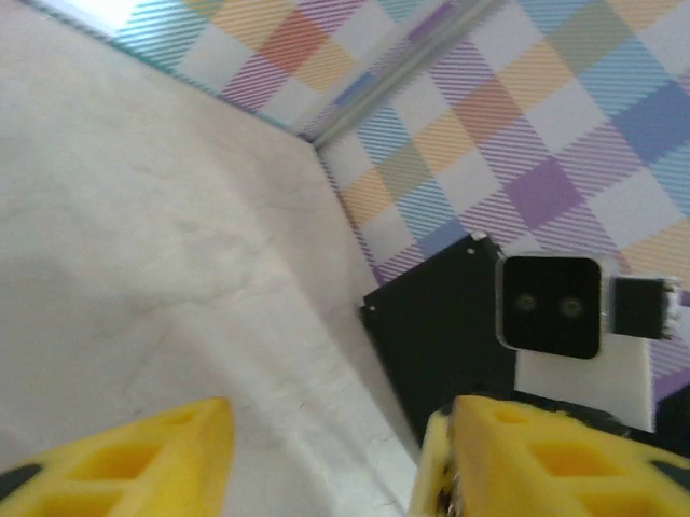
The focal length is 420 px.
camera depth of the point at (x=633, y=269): 60cm
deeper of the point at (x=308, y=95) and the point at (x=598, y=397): the point at (x=308, y=95)
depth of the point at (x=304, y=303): 53cm
